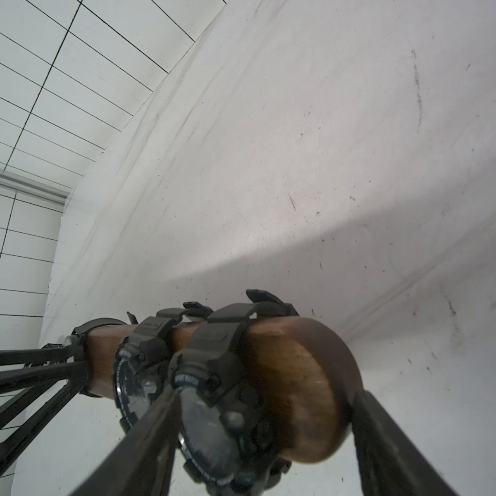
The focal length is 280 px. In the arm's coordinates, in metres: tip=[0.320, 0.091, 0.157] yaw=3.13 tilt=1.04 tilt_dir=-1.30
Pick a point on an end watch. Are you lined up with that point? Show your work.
End watch: at (224, 411)
Where the gripper would land if it went straight down: (278, 406)
Gap right in the image ≈ -0.017 m
Gap up in the image ≈ -0.001 m
Image right, in the arm's axes = (cos(yaw), sin(yaw)) = (cos(3.13), sin(3.13)) = (-1.000, 0.012)
Image up, in the arm's axes = (-sin(yaw), cos(yaw)) = (-0.012, -1.000)
Move = gap right * image right + gap up * image up = -0.017 * (-1.000, 0.012) + (-0.001) * (-0.012, -1.000) = (0.017, 0.001) m
New position = tip + move = (0.320, 0.091) + (0.017, 0.001) = (0.337, 0.092) m
Length of the move = sqrt(0.017^2 + 0.001^2) = 0.017 m
Lined up (within 0.02 m)? 0.017 < 0.02, so yes
